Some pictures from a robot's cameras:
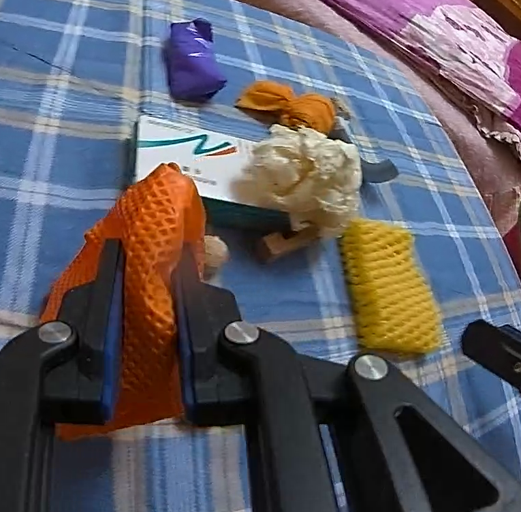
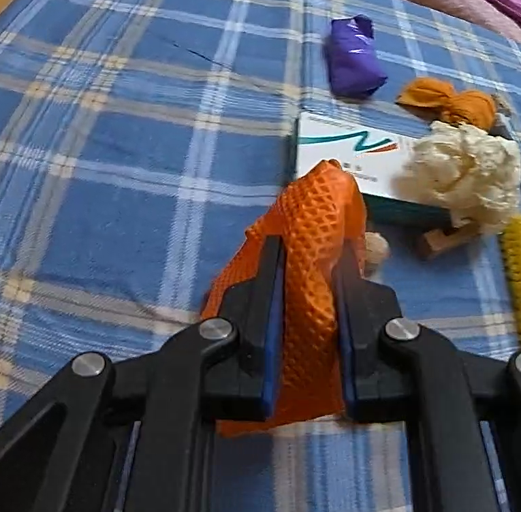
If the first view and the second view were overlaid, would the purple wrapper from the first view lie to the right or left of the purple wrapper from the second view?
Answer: left
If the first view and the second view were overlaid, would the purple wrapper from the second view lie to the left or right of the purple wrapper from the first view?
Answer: right
